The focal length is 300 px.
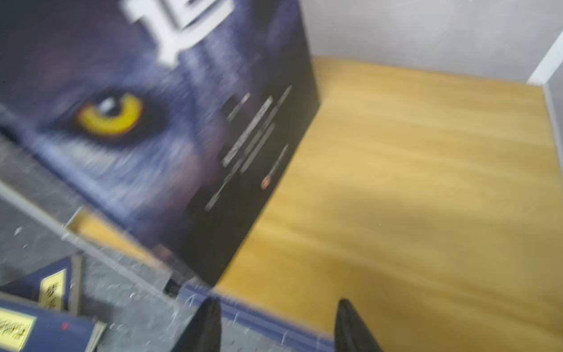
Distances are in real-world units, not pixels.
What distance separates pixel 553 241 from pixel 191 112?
19.6 cm

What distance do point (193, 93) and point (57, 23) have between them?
53 mm

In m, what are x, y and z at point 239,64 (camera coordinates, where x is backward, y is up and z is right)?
(-0.147, 0.053, -0.021)

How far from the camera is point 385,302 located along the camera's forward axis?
16.1cm

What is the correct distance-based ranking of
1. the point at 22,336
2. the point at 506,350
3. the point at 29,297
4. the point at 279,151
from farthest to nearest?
the point at 29,297, the point at 22,336, the point at 279,151, the point at 506,350

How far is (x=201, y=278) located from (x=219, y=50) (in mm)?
108

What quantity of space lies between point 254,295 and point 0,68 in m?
0.140

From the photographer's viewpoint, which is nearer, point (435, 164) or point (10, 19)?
point (10, 19)

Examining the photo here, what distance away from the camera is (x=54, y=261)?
425mm

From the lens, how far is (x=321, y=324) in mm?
159

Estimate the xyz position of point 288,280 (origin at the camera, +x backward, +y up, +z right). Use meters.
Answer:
(-0.171, -0.052, 0.003)

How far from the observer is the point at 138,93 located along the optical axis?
11.0 centimetres

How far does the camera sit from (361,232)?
7.07 inches

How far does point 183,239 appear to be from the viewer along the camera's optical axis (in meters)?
0.147

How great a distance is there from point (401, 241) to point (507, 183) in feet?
0.248

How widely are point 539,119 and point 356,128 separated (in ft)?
0.401

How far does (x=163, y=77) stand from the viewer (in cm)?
11.6

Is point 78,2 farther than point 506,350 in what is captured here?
No

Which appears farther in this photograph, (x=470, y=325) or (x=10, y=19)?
(x=470, y=325)

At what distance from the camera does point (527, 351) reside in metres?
0.145

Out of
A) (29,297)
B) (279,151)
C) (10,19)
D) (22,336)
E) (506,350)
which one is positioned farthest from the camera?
(29,297)

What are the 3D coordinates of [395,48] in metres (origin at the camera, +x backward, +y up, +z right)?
(-0.392, 0.161, 0.152)

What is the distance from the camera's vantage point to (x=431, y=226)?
17.6 centimetres
